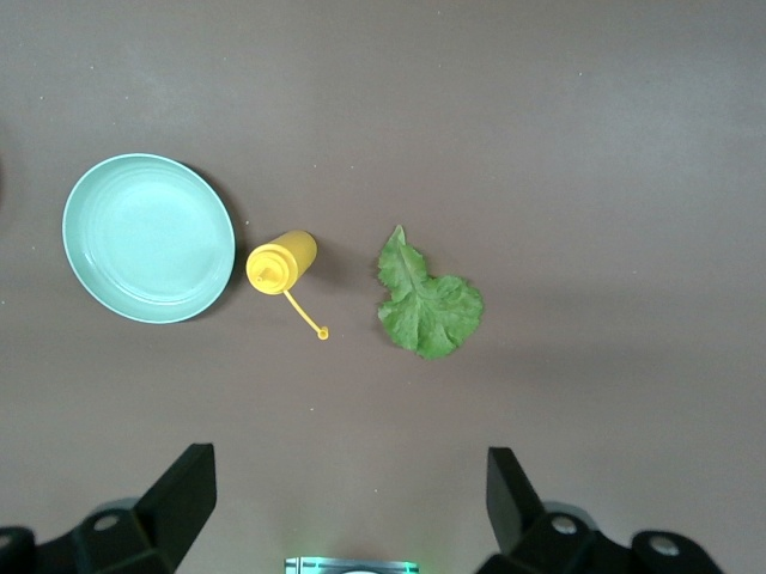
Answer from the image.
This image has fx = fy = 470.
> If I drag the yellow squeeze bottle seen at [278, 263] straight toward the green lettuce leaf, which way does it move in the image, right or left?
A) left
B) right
B)
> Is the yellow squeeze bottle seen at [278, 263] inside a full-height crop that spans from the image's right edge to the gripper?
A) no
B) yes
A)
